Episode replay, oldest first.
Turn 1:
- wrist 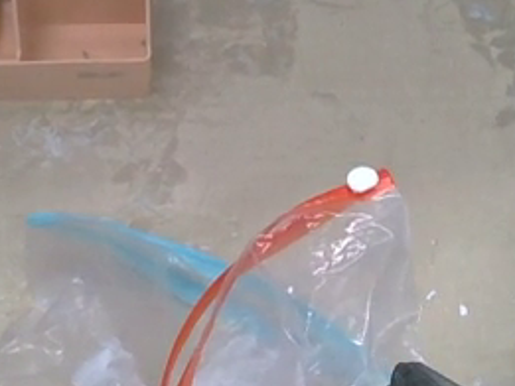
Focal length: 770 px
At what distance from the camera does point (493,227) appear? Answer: 51.4 centimeters
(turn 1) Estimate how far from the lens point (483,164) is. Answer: 53.4 centimeters
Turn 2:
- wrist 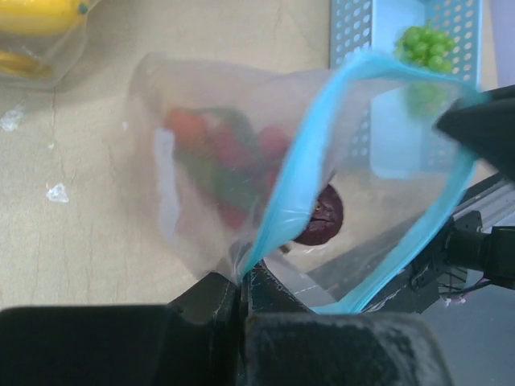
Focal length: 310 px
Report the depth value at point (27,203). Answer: 26.4 centimeters
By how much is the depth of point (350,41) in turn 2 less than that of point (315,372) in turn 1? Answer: 6.4 centimeters
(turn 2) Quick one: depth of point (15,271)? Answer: 26.2 centimeters
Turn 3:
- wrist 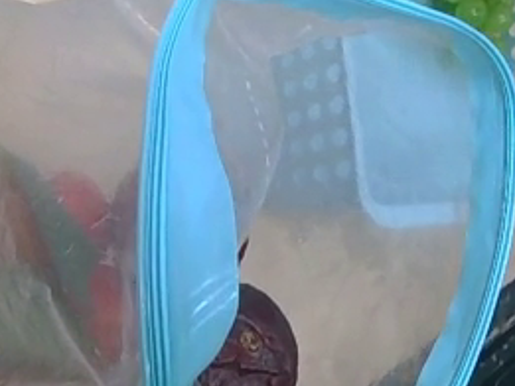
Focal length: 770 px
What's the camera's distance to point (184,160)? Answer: 12.4 centimeters
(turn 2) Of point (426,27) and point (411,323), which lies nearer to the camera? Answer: point (411,323)
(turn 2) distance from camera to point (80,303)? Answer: 28.6 centimeters
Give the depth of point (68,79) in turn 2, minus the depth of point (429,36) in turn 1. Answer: -30.3 centimeters
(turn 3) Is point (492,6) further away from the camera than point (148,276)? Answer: yes
